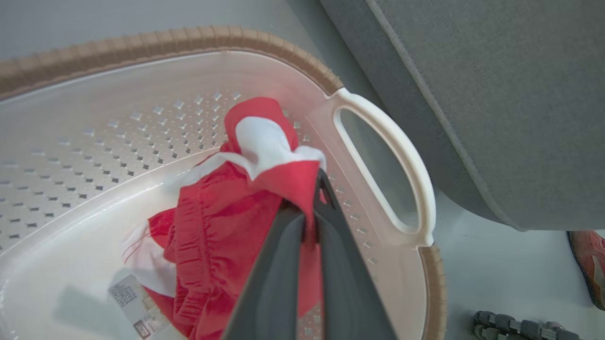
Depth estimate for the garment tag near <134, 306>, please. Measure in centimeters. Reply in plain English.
The distance between the lens and the garment tag near <134, 306> is 19.4 cm.
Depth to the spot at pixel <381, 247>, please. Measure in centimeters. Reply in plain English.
From where the picture was taken, the spot at pixel <381, 247> is about 17.2 cm away.
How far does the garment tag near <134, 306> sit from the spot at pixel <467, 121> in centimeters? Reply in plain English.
The straight-line distance between the spot at pixel <467, 121> and the garment tag near <134, 306> is 35.3 cm.
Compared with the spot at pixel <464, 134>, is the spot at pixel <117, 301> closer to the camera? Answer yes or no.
Yes
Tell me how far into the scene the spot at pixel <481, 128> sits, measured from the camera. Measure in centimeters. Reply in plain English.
The spot at pixel <481, 128> lies at roughly 21.8 cm from the camera.
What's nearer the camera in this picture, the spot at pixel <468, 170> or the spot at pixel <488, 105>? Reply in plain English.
Of the spot at pixel <468, 170> and the spot at pixel <488, 105>, nearest the camera position is the spot at pixel <488, 105>.
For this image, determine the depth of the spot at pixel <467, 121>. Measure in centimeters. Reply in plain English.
The z-distance from the camera to the spot at pixel <467, 121> is 22.5 cm.
